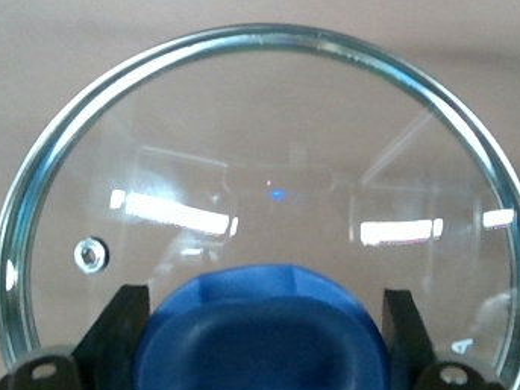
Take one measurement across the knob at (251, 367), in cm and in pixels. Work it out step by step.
True size ≈ 6.0 cm
Edges: (134, 367), (388, 367)
Size in pixels = 388 − 134 = 254 px
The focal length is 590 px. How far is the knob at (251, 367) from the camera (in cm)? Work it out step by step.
Depth = focal length × true size / size in pixels = 590 × 6.0 / 254 = 13.9 cm
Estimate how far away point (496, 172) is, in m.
0.18
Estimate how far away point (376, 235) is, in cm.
32.8
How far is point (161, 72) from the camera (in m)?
0.19
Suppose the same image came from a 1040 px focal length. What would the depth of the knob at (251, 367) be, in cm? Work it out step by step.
Depth = focal length × true size / size in pixels = 1040 × 6.0 / 254 = 24.6 cm
